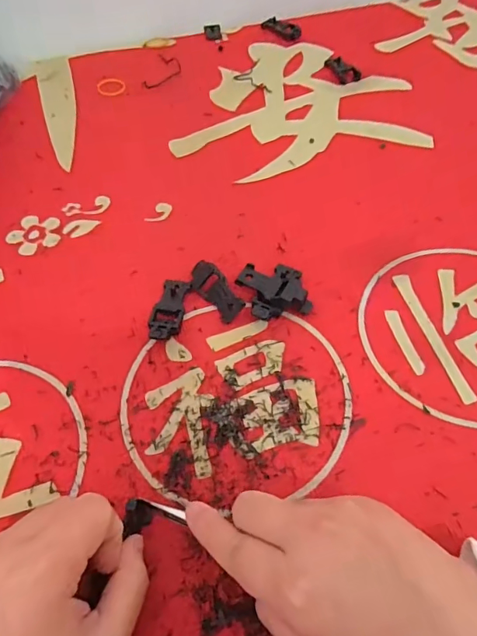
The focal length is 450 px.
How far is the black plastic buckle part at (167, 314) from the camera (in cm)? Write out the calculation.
Edge pixels: (176, 280), (160, 341)
Actual span ~ 4.4 cm
Apparent span = sqrt((176 - 160)**2 + (341 - 280)**2) = 63 px
Distance = focal length * actual span / apparent span = 450 * 4.4 / 63 = 31.4 cm
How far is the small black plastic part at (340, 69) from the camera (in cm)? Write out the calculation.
Edge pixels: (330, 57), (355, 82)
Actual span ~ 3.9 cm
Apparent span = sqrt((355 - 330)**2 + (82 - 57)**2) = 35 px
Distance = focal length * actual span / apparent span = 450 * 3.9 / 35 = 50.1 cm
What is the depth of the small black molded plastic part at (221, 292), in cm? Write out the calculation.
Edge pixels: (193, 267), (239, 313)
Actual span ~ 4.7 cm
Apparent span = sqrt((239 - 193)**2 + (313 - 267)**2) = 65 px
Distance = focal length * actual span / apparent span = 450 * 4.7 / 65 = 32.5 cm
